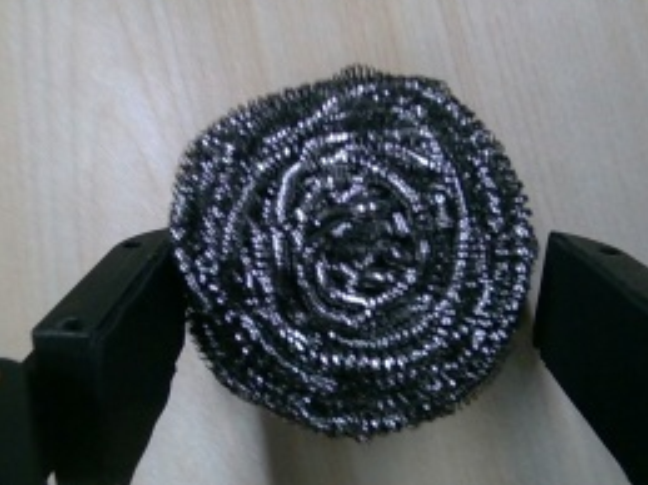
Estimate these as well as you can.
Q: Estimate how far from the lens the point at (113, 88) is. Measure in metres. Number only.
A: 0.123
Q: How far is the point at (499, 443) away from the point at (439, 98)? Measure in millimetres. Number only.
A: 72
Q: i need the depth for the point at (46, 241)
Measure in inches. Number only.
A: 4.8
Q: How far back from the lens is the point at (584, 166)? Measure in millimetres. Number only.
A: 116
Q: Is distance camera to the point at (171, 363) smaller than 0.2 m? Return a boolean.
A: true
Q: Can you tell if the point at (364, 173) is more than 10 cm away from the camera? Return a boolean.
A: false
